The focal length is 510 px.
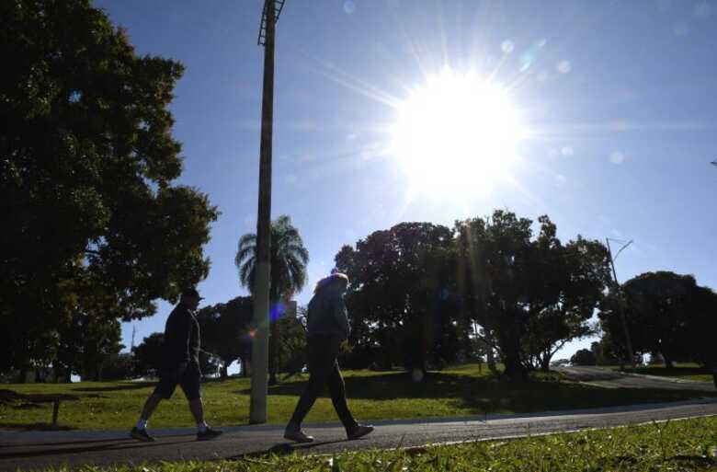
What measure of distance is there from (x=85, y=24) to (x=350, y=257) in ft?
111

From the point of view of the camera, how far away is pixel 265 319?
33.6 ft

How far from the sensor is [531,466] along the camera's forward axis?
3422 millimetres

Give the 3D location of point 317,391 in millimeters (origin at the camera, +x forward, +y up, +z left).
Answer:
(5387, -1637, 431)

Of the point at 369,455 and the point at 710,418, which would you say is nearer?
the point at 369,455

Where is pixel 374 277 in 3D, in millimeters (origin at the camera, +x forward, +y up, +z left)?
(43438, -3515, -1367)

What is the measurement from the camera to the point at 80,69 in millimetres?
13758

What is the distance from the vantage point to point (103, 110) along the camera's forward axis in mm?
14680

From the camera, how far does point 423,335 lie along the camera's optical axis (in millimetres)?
39719

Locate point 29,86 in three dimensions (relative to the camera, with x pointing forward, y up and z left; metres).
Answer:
(11.37, 3.31, 7.31)

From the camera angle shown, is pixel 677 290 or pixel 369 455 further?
pixel 677 290

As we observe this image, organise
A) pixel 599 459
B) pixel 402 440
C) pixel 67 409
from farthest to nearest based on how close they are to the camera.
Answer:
pixel 67 409
pixel 402 440
pixel 599 459

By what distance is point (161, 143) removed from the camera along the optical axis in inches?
648

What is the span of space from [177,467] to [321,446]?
188cm

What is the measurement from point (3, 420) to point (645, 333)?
228 ft

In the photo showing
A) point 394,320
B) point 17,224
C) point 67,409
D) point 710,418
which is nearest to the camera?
point 710,418

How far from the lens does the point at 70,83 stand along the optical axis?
1384 centimetres

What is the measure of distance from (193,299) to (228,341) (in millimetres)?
72977

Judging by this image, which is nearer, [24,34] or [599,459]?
[599,459]

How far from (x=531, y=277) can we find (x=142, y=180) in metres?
27.4

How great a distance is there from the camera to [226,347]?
7638cm

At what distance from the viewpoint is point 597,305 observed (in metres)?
38.0

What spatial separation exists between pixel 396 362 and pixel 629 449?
1568 inches
